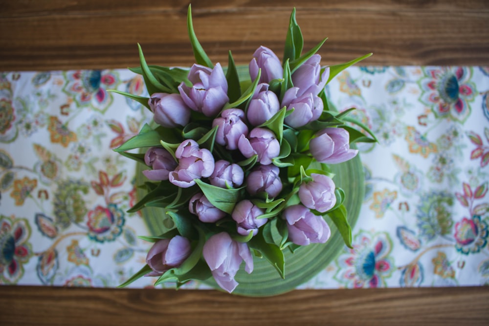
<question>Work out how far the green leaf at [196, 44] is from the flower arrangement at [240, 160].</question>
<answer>14.0 cm.</answer>
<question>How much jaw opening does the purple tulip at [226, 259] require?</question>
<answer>4.8 cm.</answer>
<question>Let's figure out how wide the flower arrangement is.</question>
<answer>32.2 cm.</answer>
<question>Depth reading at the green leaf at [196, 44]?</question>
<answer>56.0 cm.</answer>
